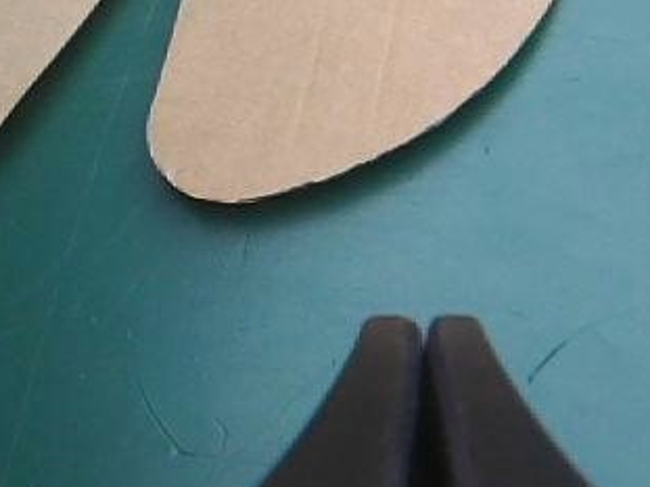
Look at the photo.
Operator: How far from the camera would you say point <548, 93> is? In cm, please. Round it.
Robot: 24 cm
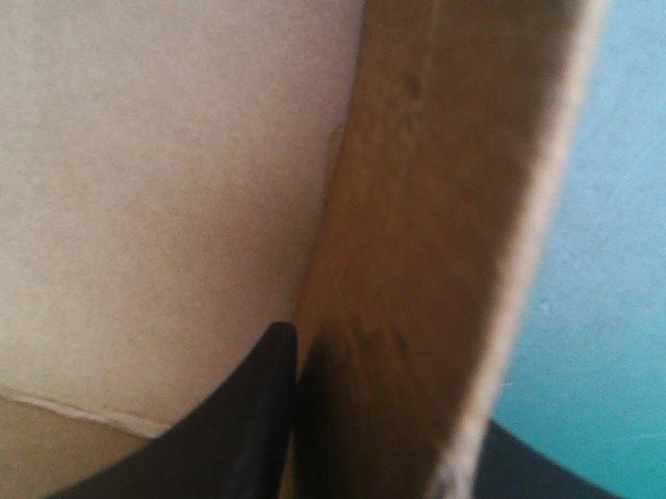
Operator: How far from the camera would you say point <158, 177> is? In cm, please. Round it.
Robot: 15 cm
